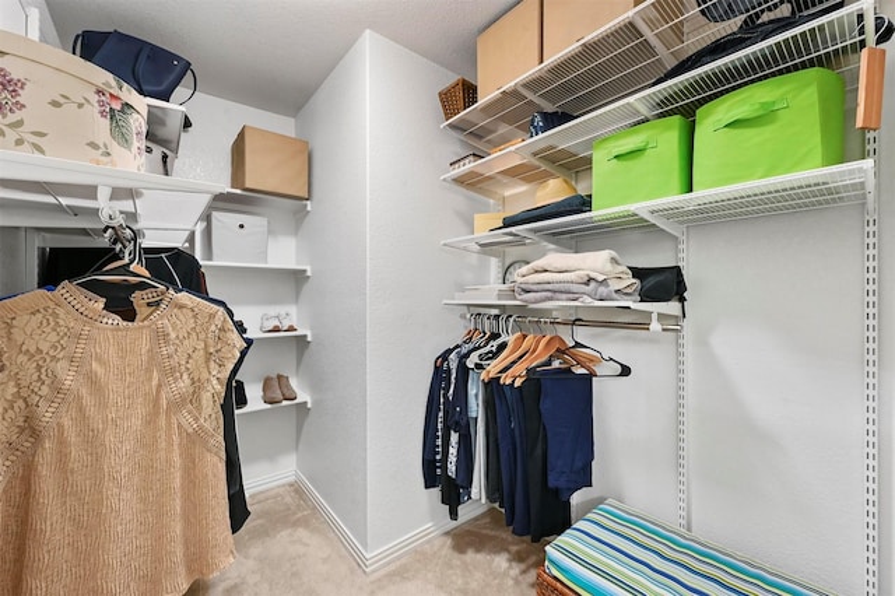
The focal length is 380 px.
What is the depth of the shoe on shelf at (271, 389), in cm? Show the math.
Endpoints: (272, 375), (272, 404)
Physical span ~ 17.9 cm
Span in pixels = 404 - 375 = 29 px
Depth = focal length * physical span / span in pixels = 380 * 17.9 / 29 = 234.6 cm
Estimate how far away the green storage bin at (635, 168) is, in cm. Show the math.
Endpoints: (591, 162), (691, 162)
Physical span ~ 31.5 cm
Span in pixels = 691 - 591 = 100 px
Depth = focal length * physical span / span in pixels = 380 * 31.5 / 100 = 119.7 cm
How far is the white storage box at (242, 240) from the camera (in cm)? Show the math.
Endpoints: (209, 237), (268, 237)
Physical span ~ 33.9 cm
Span in pixels = 268 - 209 = 59 px
Depth = focal length * physical span / span in pixels = 380 * 33.9 / 59 = 218.3 cm
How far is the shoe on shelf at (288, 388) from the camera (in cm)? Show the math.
Endpoints: (282, 373), (291, 400)
Physical span ~ 17.7 cm
Span in pixels = sqrt((291 - 282)**2 + (400 - 373)**2) = 28 px
Depth = focal length * physical span / span in pixels = 380 * 17.7 / 28 = 240.2 cm
